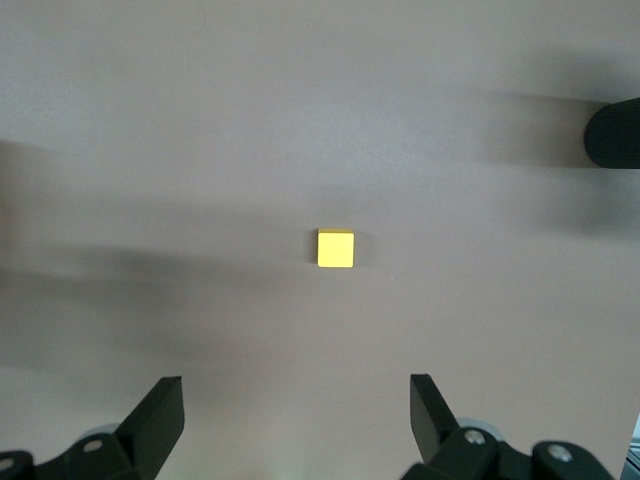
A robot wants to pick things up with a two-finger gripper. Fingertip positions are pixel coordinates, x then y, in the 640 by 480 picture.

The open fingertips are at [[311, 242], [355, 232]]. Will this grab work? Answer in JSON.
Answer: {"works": true}

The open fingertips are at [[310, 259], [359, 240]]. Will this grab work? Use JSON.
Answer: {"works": true}

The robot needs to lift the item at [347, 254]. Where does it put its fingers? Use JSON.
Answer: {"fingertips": [[311, 245], [357, 245]]}

